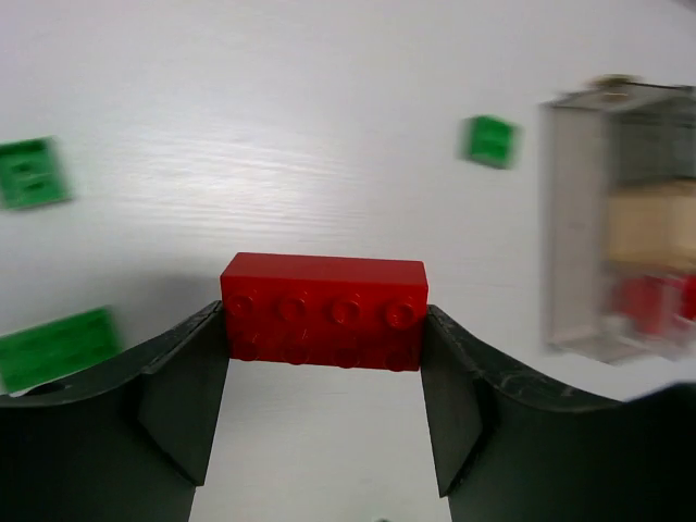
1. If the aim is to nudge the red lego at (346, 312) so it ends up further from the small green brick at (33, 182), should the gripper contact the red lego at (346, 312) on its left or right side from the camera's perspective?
left
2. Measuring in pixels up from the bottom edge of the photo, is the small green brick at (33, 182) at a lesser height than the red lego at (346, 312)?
no
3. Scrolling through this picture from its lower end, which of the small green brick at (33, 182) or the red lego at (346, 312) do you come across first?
the red lego
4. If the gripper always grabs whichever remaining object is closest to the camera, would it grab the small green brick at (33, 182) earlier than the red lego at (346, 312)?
no
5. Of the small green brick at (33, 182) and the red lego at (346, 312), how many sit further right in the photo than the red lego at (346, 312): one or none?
none
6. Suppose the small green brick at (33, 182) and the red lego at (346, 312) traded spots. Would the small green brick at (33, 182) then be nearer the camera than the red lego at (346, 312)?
yes
